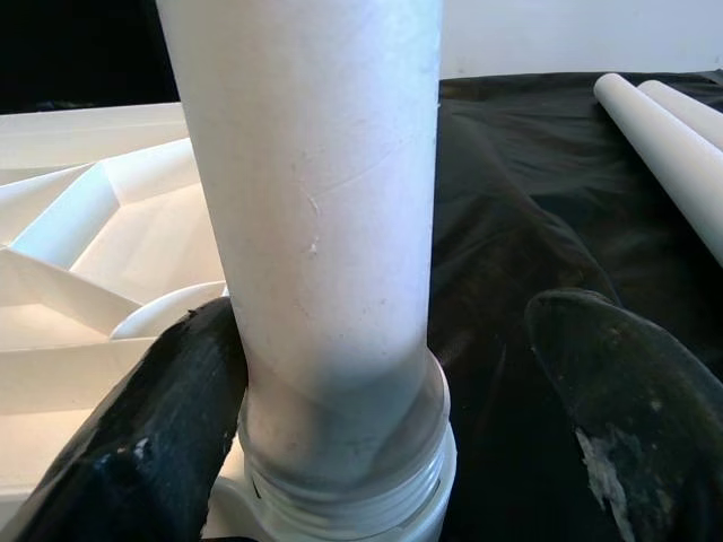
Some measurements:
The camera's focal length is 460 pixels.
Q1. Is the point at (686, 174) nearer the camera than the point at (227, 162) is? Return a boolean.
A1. False

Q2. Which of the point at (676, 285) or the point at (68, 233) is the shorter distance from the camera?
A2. The point at (676, 285).

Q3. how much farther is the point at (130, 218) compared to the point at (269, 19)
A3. ~0.198 m.

